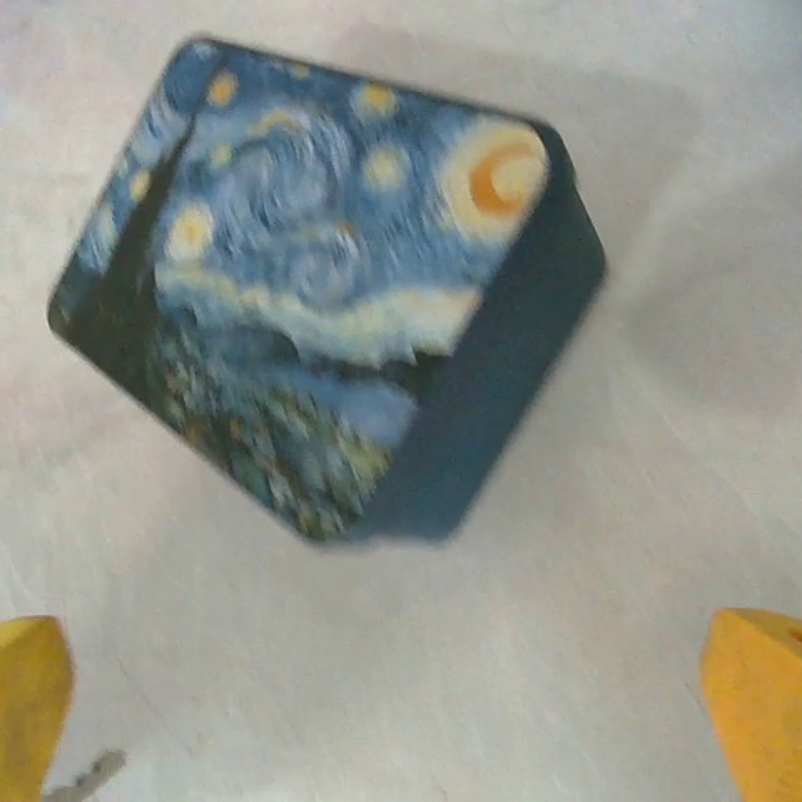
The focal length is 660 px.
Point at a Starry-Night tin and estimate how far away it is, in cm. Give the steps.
Position in the image: (333, 268)
Opposite edges: (222, 467), (427, 94)
Span in the image = sqrt((427 - 222)^2 + (467 - 94)^2) = 426 px
Actual span: about 12.5 cm
Distance = focal length * actual span / span in the image = 660 * 12.5 / 426 = 19.4 cm
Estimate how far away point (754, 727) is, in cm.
8.3
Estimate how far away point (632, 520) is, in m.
0.209
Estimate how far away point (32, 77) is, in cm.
45.9
